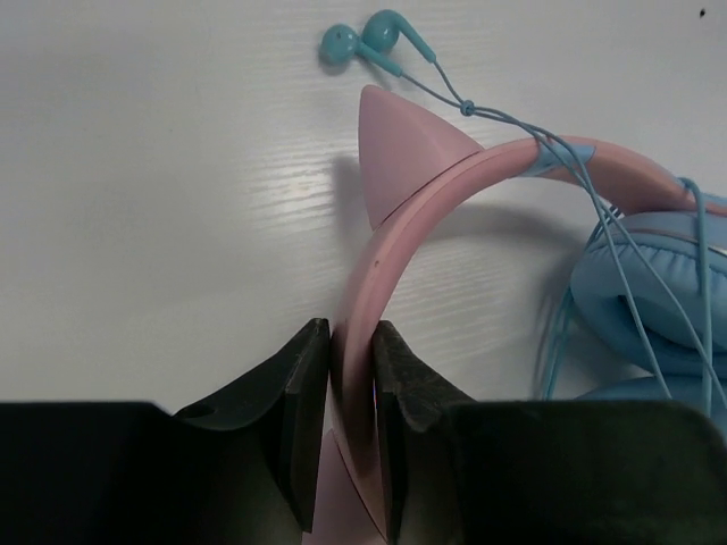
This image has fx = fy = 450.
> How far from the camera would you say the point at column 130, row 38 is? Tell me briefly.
It's about 17.6 centimeters away.
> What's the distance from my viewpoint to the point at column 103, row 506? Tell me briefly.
It's 3.5 centimeters away.
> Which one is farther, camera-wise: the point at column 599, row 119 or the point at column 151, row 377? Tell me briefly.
Farther: the point at column 599, row 119
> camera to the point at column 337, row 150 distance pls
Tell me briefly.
19.0 centimeters, roughly.
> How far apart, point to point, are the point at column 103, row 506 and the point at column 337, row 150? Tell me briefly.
They're about 17.1 centimeters apart.
